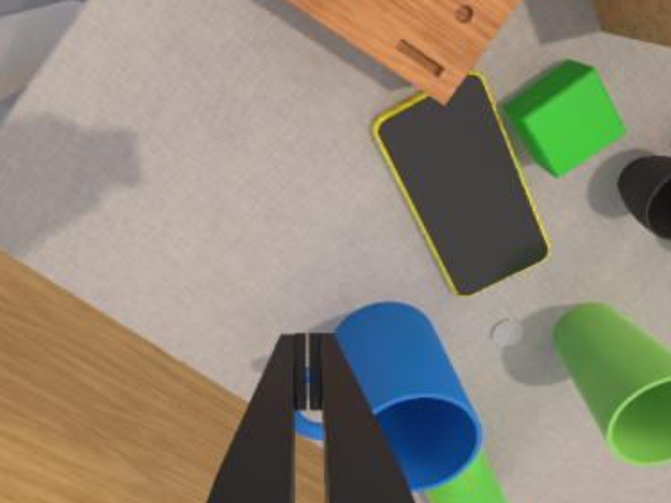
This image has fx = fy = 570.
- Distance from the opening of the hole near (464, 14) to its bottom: 0.4 centimetres
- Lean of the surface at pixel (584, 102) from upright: 90 degrees
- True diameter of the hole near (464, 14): 0.8 centimetres
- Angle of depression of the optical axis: 61 degrees
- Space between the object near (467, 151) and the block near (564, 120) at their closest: 0.4 centimetres
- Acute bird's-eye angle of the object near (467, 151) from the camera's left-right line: 63 degrees
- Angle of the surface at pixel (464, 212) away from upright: 90 degrees
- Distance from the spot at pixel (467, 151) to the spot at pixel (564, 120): 5.4 centimetres
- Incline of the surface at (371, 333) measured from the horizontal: 90 degrees
